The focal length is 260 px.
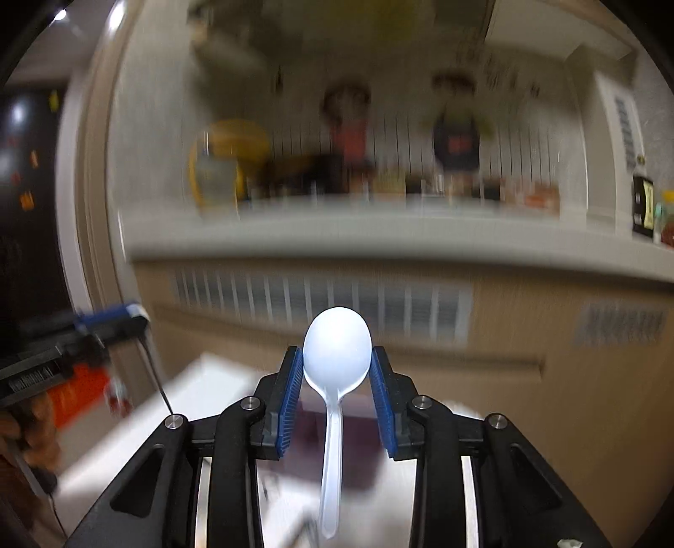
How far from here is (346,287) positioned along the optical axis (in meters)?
0.372

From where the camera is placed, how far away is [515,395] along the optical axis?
0.333 meters

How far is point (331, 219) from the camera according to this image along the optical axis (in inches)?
12.69

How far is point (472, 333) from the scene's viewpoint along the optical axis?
0.331m

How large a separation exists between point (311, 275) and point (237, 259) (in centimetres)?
14.2

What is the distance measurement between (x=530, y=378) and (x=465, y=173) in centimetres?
71.5

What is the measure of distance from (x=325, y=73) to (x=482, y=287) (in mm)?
951

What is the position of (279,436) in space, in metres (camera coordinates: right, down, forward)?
(-0.017, 0.046, 0.069)

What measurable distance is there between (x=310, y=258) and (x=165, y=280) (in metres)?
0.394

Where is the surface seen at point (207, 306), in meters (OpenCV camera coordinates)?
(-0.266, 0.040, 0.489)

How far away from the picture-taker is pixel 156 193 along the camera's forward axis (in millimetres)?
595

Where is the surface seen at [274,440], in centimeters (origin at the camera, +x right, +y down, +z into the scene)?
(-1.8, 4.5, 6.6)

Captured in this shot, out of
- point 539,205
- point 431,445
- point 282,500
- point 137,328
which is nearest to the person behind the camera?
point 431,445

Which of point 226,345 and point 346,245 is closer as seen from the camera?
point 346,245

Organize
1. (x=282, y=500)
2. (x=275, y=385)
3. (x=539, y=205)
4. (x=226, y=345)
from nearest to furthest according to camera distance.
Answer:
(x=275, y=385) → (x=282, y=500) → (x=226, y=345) → (x=539, y=205)

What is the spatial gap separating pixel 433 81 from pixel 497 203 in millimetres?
548

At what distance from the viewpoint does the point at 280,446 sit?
0.067 metres

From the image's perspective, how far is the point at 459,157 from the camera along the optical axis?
74.6 cm

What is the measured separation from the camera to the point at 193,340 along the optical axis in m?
0.547

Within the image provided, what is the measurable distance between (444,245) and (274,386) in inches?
10.36

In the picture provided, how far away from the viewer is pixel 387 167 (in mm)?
840

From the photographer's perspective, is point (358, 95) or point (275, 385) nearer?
point (275, 385)

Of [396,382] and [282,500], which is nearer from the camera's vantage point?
[396,382]
